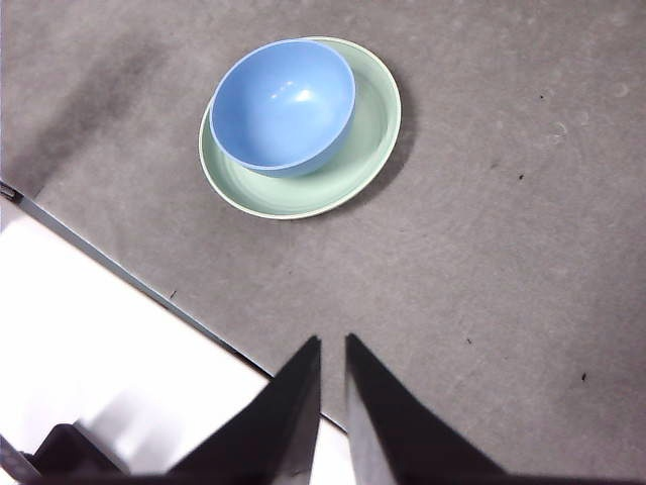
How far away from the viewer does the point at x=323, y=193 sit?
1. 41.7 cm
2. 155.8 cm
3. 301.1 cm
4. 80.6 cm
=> 1
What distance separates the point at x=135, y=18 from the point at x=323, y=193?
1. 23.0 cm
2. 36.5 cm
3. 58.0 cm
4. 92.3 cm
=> 2
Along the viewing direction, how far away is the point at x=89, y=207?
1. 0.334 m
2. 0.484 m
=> 2
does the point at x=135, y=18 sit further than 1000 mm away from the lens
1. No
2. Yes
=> 1
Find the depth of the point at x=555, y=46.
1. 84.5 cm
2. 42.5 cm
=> 2
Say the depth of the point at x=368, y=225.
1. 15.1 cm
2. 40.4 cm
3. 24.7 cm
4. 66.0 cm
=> 2
